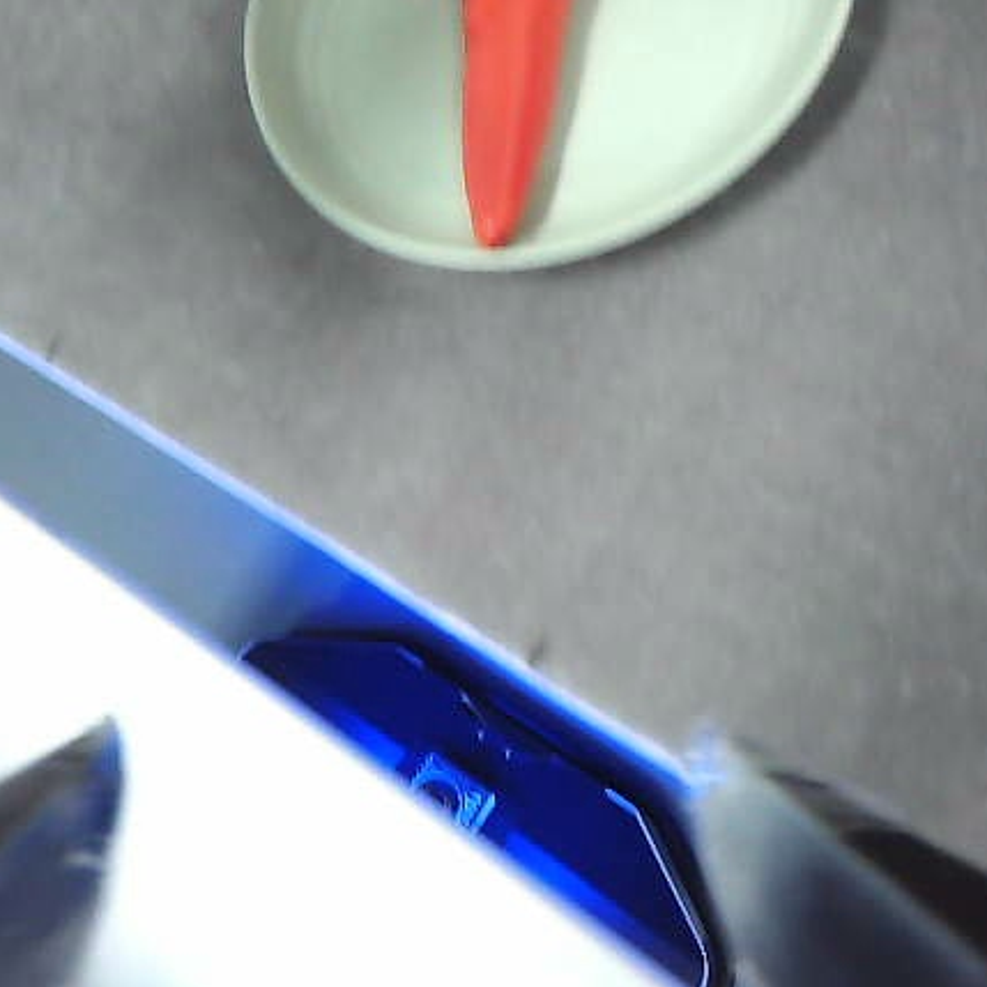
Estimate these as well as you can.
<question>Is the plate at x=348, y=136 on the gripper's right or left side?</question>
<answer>Left for the plate at x=348, y=136.</answer>
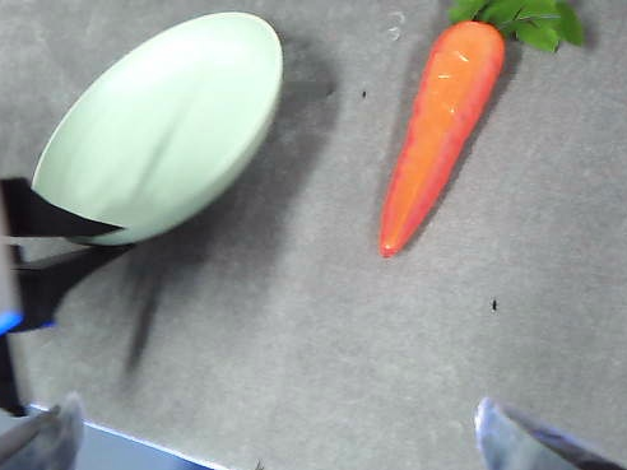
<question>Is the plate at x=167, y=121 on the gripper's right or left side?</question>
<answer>Left for the plate at x=167, y=121.</answer>
